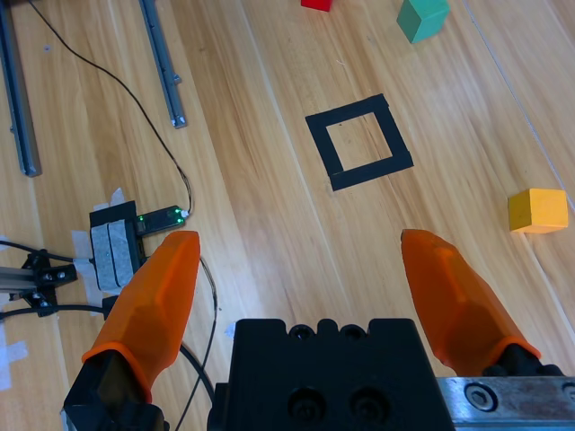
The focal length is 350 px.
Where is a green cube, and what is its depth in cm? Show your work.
Location: (422, 17)
Edge pixels: (397, 21), (443, 21)
Size in pixels = 443 - 397 = 46 px
Actual size ≈ 5.6 cm
Distance = focal length · actual size / size in pixels = 350 · 5.6 / 46 = 42.6 cm
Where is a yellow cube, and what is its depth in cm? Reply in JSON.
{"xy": [537, 210], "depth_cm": 36.4}
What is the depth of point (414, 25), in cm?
43.3
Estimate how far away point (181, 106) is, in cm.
44.3
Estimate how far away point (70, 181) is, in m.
0.43
